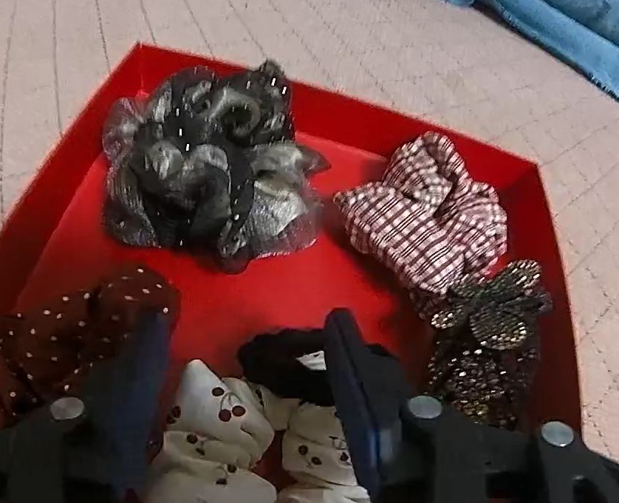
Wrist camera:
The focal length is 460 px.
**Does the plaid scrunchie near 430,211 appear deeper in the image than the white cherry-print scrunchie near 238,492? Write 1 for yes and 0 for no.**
1

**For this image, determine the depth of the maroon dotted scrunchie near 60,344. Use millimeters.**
122 millimeters

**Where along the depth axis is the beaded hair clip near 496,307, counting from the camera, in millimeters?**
158 millimeters

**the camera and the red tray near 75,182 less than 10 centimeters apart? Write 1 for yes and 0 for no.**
0

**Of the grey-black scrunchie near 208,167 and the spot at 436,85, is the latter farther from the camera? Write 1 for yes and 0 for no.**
1

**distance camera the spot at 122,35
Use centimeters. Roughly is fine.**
26 centimeters

